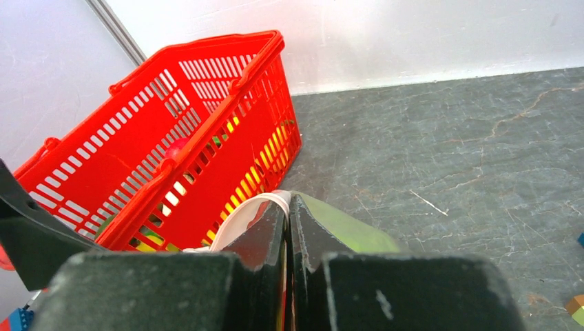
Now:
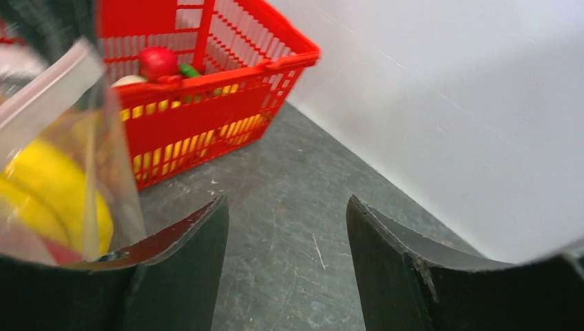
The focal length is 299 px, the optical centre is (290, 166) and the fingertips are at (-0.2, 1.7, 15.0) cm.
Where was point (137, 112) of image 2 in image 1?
[165, 210]
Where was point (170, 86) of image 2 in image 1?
[165, 171]
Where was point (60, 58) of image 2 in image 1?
out of view
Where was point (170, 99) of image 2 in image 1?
[179, 179]
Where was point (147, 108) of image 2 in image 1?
[170, 201]
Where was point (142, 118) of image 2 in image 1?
[175, 211]
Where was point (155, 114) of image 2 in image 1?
[181, 199]
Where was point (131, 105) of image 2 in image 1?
[149, 211]
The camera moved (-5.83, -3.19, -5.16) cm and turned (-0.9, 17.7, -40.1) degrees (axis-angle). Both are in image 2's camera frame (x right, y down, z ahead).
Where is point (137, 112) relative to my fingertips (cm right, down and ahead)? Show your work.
In image 1: (165, 210)
Lens distortion: small
With the camera's turn undone = (165, 210) rotated by (0.9, -17.7, 40.1) degrees = (47, 68)
Parallax in x = 47 − 137 = -90 px
Pixels from centre = 47 − 290 = -243 px
Depth = (focal length × move right − pixels from centre × move ahead) / parallax = (299 × (-5.83) − (-243) × (-5.16)) / (-90) = (-1743.17 − 1253.88) / (-90) = -2997.05 / (-90) = 33.3 cm
Right of the camera ≈ -17.3 cm
Down from the camera ≈ -6.0 cm
Offset = (right, down, depth) − fingertips = (-17.3, -6.0, 33.3) − (-0.2, 1.7, 15.0) = (-17.1, -7.7, 18.3) cm
Between the fingers? no
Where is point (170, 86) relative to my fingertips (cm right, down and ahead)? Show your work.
In image 1: (165, 171)
Lens distortion: small
With the camera's turn undone = (165, 171) rotated by (0.9, -17.7, 40.1) degrees = (80, 34)
Parallax in x = 80 − 170 = -90 px
Pixels from centre = 80 − 290 = -210 px
Depth = (focal length × move right − pixels from centre × move ahead) / parallax = (299 × (-5.83) − (-210) × (-5.16)) / (-90) = (-1743.17 − 1083.6) / (-90) = -2826.77 / (-90) = 31.4 cm
Right of the camera = (x − centre x) × depth / focal length = (170 − 290) × 31.4 / 299 = -12.6 cm
Down from the camera = (y − centre y) × depth / focal length = (86 − 166) × 31.4 / 299 = -8.4 cm
Offset = (right, down, depth) − fingertips = (-12.6, -8.4, 31.4) − (-0.2, 1.7, 15.0) = (-12.4, -10.1, 16.4) cm
Between the fingers? no
